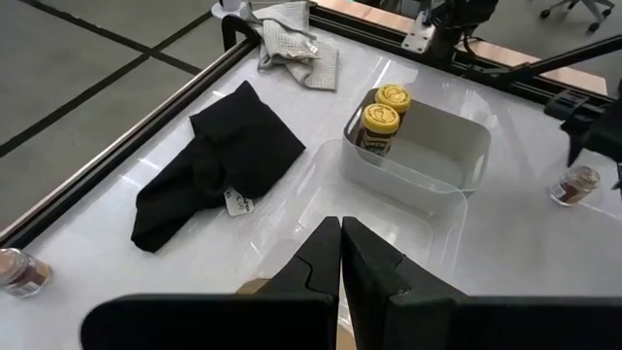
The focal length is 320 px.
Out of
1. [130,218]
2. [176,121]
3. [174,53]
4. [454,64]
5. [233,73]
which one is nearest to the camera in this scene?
[130,218]

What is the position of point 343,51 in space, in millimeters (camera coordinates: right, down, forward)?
(68, -285, 707)

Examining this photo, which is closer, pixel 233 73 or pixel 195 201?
pixel 195 201

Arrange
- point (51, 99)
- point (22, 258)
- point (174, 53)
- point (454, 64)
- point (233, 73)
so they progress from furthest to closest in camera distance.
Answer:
point (174, 53)
point (51, 99)
point (454, 64)
point (233, 73)
point (22, 258)

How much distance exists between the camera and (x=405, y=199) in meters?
0.46

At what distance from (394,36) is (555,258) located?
1.841 feet

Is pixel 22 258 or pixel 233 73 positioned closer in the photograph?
pixel 22 258

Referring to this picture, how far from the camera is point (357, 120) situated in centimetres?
46.0

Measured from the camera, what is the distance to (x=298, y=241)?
0.42m

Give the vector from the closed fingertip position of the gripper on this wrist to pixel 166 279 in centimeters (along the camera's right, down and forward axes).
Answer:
(-19.0, 10.6, 27.5)

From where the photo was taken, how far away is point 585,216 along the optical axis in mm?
488

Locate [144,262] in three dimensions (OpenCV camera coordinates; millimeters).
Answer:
(-213, 106, 394)

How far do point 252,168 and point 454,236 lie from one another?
0.30 meters

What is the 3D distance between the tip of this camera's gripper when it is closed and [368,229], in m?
0.02

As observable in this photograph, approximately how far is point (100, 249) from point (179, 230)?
3.82 inches

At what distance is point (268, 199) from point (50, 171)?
1597mm

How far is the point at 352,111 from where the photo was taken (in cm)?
58.8

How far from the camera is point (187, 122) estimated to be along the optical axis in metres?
0.54

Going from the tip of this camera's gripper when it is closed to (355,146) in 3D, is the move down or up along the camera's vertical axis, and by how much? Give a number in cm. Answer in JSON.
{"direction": "up", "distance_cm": 6.1}

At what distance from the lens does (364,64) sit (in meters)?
0.68

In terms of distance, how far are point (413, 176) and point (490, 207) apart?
16.0 centimetres

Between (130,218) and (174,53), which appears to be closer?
(130,218)

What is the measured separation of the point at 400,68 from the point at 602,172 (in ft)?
1.36

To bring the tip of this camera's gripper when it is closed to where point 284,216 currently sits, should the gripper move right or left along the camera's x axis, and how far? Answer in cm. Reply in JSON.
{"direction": "left", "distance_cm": 5.1}

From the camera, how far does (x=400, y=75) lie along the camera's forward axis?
2.193 ft

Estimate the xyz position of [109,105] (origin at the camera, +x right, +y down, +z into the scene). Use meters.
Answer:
(-1.181, -0.417, 1.805)

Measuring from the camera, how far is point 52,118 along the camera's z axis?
67.50 inches
